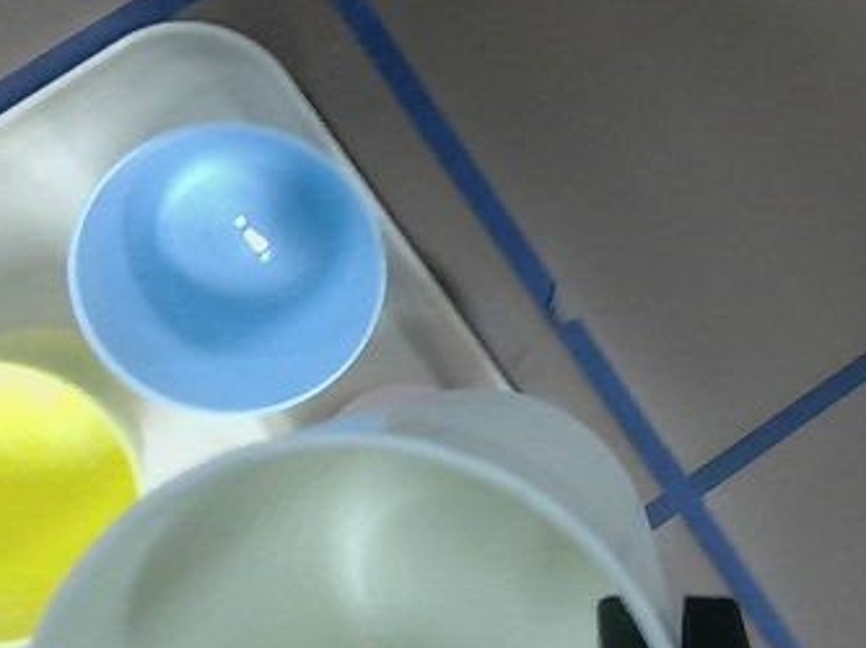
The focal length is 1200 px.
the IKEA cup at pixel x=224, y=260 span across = 3.4 in
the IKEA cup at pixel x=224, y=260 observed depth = 14.2 in
